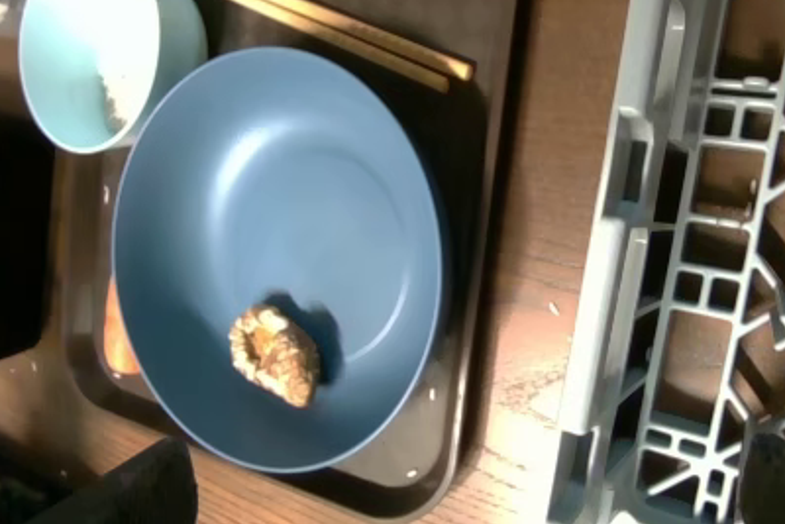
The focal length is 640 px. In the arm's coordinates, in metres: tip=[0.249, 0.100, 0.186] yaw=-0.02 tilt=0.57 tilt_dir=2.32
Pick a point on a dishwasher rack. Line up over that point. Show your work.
Dishwasher rack: at (680, 263)
Spot straight below the gripper: (660, 331)
Offset right in the image ≈ 0.007 m
Offset up in the image ≈ 0.028 m
Image right, in the arm's axes = (cos(yaw), sin(yaw)) = (cos(-0.02), sin(-0.02)) = (1.000, -0.020)
Image up, in the arm's axes = (-sin(yaw), cos(yaw)) = (0.020, 1.000)
Move = offset right * image right + offset up * image up = 0.007 * (1.000, -0.020) + 0.028 * (0.020, 1.000) = (0.008, 0.028) m
Goal = tip + move = (0.249, 0.100) + (0.008, 0.028) = (0.257, 0.128) m
Distance to move = sqrt(0.008^2 + 0.028^2) = 0.029 m
Already lined up (within 0.02 m)? 0.029 >= 0.02, so no
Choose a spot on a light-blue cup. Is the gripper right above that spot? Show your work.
Light-blue cup: at (112, 32)
Spot straight below the gripper: (660, 331)
Offset right in the image ≈ -0.334 m
Offset up in the image ≈ 0.166 m
Image right, in the arm's axes = (cos(yaw), sin(yaw)) = (cos(-0.02), sin(-0.02)) = (1.000, -0.020)
Image up, in the arm's axes = (-sin(yaw), cos(yaw)) = (0.020, 1.000)
Move = offset right * image right + offset up * image up = -0.334 * (1.000, -0.020) + 0.166 * (0.020, 1.000) = (-0.331, 0.173) m
Goal = tip + move = (0.249, 0.100) + (-0.331, 0.173) = (-0.082, 0.273) m
Distance to move = sqrt((-0.331)^2 + 0.173^2) = 0.373 m
Lined up (within 0.02 m)? 0.373 >= 0.02, so no
